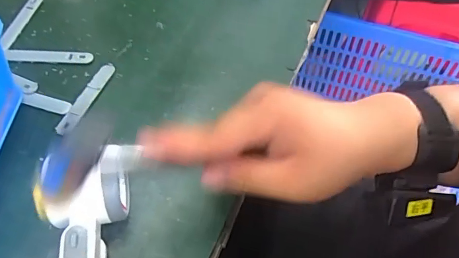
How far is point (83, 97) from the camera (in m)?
0.402
